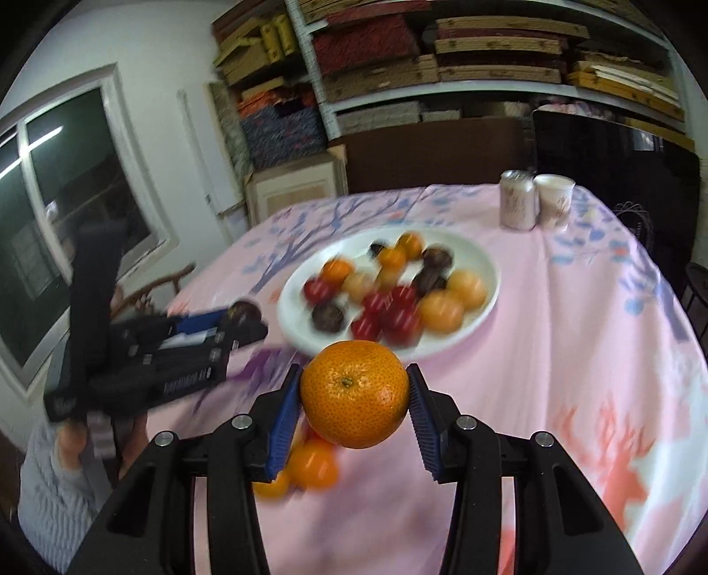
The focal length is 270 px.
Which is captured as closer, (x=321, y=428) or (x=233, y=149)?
(x=321, y=428)

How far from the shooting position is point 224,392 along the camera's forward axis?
27.4cm

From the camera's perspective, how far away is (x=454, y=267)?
0.335 m

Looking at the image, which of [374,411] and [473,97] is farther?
[473,97]

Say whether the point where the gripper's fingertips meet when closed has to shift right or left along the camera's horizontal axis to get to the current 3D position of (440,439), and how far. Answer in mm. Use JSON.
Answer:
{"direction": "right", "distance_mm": 23}

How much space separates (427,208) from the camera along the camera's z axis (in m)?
0.516

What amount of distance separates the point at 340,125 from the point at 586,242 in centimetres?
122.4

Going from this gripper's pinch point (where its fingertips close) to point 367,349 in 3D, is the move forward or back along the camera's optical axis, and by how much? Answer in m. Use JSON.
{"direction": "back", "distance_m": 0.019}

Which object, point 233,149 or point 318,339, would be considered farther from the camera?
point 233,149

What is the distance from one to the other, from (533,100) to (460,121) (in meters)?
0.408

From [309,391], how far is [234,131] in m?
1.774

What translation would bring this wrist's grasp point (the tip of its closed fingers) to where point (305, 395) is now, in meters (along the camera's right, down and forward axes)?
(-0.021, 0.000, -0.028)

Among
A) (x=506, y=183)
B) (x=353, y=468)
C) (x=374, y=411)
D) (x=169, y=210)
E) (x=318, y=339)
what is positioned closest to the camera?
(x=374, y=411)

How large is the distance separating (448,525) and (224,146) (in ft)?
5.852

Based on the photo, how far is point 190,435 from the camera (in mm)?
230

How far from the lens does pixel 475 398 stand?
20.1cm

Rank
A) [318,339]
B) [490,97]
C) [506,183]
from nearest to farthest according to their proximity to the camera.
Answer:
[318,339] < [506,183] < [490,97]

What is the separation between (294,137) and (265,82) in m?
0.439

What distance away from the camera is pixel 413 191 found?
0.604 metres

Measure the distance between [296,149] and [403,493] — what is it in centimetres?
158.3

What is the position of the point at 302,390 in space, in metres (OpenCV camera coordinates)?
(-0.021, 0.035, 0.103)

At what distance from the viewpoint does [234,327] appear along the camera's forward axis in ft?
0.662

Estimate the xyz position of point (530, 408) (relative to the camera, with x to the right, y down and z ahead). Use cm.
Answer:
(14.0, 8.5, 17.4)

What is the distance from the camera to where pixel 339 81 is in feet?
3.086

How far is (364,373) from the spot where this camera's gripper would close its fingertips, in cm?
3.0

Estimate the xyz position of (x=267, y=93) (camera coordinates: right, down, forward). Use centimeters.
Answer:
(-51.8, -122.2, 119.2)

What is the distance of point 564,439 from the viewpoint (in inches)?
5.47
